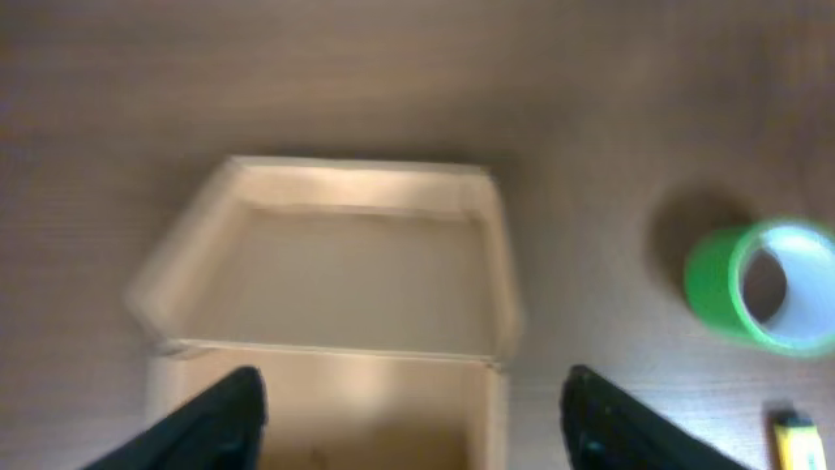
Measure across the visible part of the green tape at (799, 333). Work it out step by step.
Physical span ~ 8.8 cm
Edge pixels: (759, 223), (759, 346)
Span in pixels = 346 - 223 = 123 px
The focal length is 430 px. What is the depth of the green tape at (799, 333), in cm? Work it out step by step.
Depth = focal length * physical span / span in pixels = 430 * 8.8 / 123 = 30.8 cm
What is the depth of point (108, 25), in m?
0.38
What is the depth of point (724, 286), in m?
0.31
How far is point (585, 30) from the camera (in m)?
0.38
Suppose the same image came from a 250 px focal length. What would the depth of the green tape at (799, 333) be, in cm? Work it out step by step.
Depth = focal length * physical span / span in pixels = 250 * 8.8 / 123 = 17.9 cm
